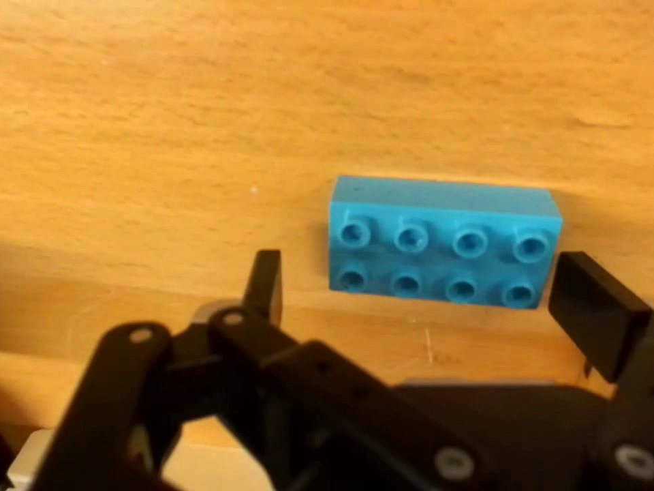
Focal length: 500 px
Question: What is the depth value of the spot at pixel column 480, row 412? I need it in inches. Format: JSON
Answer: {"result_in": 3.5}

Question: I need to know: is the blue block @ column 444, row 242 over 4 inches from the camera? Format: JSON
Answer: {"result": true}

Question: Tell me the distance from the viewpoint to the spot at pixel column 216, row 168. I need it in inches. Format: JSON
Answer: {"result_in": 6.9}

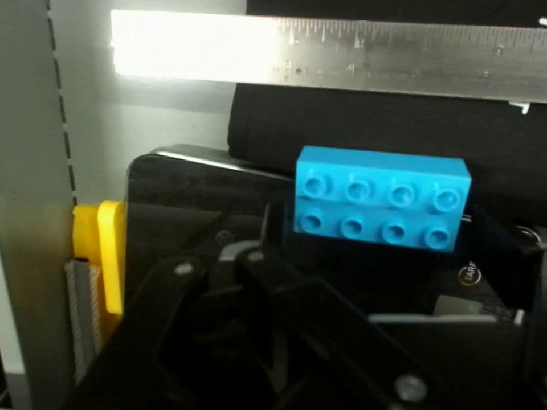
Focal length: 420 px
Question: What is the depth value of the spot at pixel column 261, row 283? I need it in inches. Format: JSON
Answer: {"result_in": 4.0}

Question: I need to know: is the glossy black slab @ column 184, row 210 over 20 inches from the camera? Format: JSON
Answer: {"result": false}

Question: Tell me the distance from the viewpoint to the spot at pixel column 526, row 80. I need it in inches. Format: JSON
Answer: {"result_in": 6.2}

